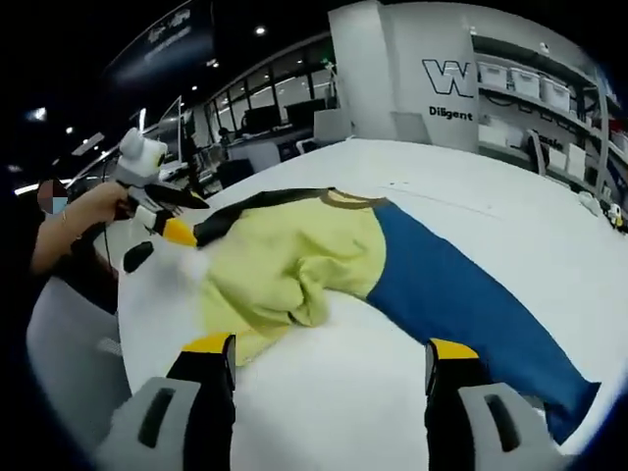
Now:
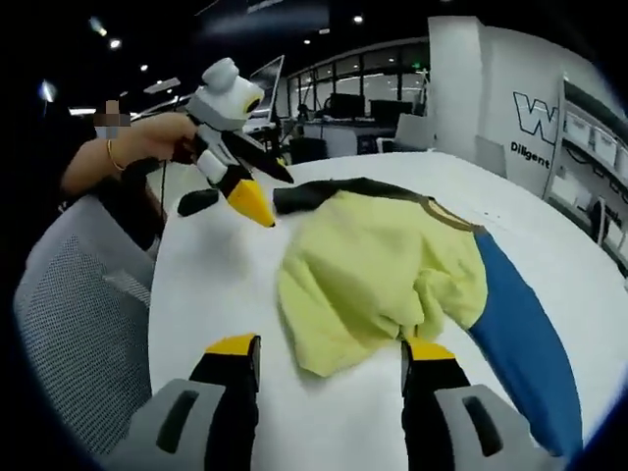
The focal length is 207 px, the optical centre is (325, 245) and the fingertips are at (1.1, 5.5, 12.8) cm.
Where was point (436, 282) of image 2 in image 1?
[313, 266]
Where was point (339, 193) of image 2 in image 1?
[244, 213]
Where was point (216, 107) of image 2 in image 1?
[134, 170]
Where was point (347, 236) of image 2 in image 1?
[248, 251]
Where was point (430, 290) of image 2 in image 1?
[306, 275]
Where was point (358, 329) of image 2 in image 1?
[259, 323]
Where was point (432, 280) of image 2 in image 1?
[307, 266]
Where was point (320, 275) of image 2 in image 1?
[223, 289]
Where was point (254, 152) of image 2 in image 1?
[173, 194]
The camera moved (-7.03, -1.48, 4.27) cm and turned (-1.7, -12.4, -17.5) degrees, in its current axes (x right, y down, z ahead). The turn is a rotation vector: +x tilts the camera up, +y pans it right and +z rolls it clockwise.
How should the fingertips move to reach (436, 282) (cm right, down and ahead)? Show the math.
In image 1: (313, 266)
Lens distortion: too large to triangulate
Depth by eye ≈ 16.1 cm
Right of the camera ≈ 9.7 cm
Down from the camera ≈ 3.2 cm
From the fingertips = (right, down, depth) - fingertips = (9.7, 3.2, 16.1) - (1.1, 5.5, 12.8) = (8.6, -2.3, 3.3) cm
If I closed now, would that point be between the fingertips? no
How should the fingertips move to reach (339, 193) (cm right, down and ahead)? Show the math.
In image 1: (244, 213)
Lens distortion: too large to triangulate
Depth by eye ≈ 35.3 cm
Right of the camera ≈ 2.3 cm
Down from the camera ≈ -9.0 cm
From the fingertips = (right, down, depth) - fingertips = (2.3, -9.0, 35.3) - (1.1, 5.5, 12.8) = (1.2, -14.5, 22.5) cm
If I closed now, would that point be between the fingertips? no
